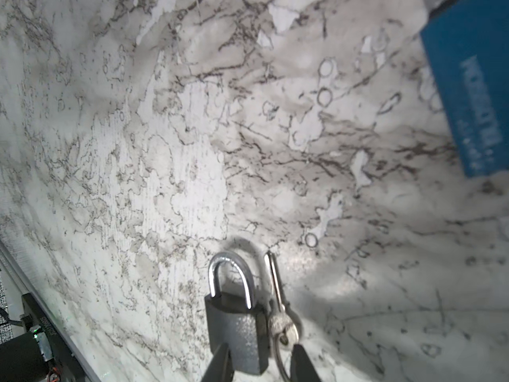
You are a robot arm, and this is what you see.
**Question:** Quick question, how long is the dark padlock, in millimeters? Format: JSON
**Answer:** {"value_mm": 52}

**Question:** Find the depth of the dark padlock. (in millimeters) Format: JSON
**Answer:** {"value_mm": 116}

